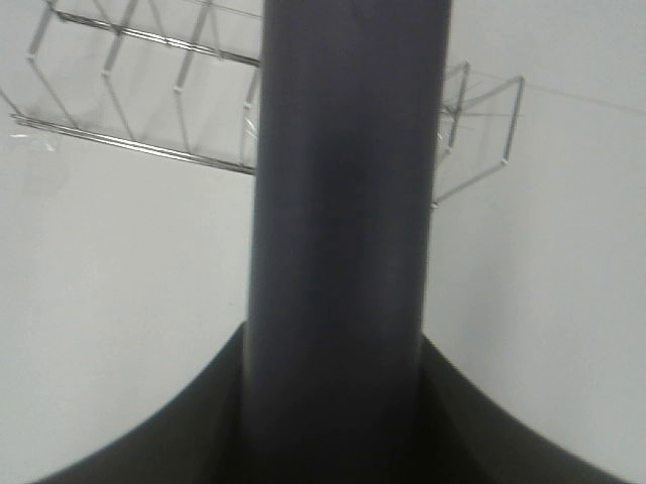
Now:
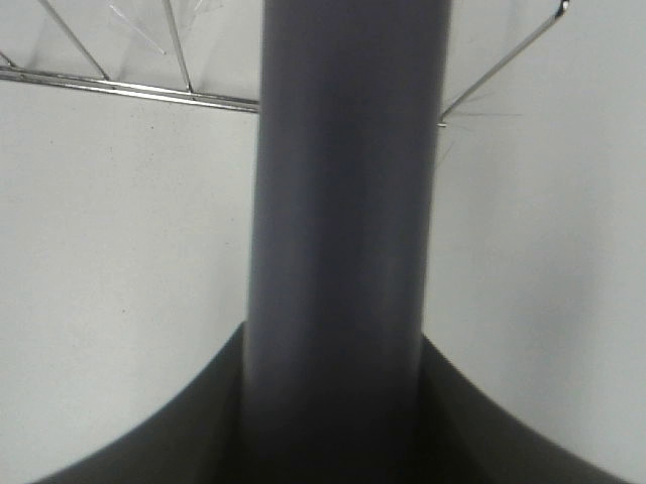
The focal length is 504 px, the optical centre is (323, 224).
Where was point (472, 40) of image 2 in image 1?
[461, 156]
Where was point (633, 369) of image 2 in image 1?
[554, 374]
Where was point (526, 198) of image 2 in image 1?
[490, 257]
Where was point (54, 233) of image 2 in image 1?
[196, 255]
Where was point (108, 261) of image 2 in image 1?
[228, 276]
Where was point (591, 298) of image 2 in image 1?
[529, 325]
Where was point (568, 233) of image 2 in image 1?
[516, 281]
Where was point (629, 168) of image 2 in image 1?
[555, 243]
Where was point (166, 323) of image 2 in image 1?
hidden
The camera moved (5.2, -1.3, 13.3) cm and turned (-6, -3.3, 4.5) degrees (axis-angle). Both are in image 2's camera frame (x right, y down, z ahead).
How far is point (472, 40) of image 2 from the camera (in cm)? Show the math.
Same point in image 1: (461, 156)
Lens distortion: small
Without the rotation = (461, 156) rotated by (6, 3.3, -4.5) degrees = (488, 87)
Disparity in y = 87 - 40 = 47 px
Pixels from centre = 87 - 224 = -137 px
Depth = (focal length × move down - pixels from centre × move ahead) / disparity = (504 × (-1.3) - (-137) × 13.3) / 47 = (-655.2 - (-1822.1)) / 47 = 1166.9 / 47 = 24.8 cm
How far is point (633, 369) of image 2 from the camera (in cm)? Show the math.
Same point in image 1: (554, 374)
Lens distortion: small
Without the rotation = (554, 374) rotated by (6, 3.3, -4.5) degrees = (593, 302)
Disparity in y = 302 - 369 = -67 px
Pixels from centre = 302 - 224 = 78 px
Depth = (focal length × move down - pixels from centre × move ahead) / disparity = (504 × (-1.3) - 78 × 13.3) / (-67) = (-655.2 - 1037.4) / (-67) = -1692.6 / (-67) = 25.3 cm
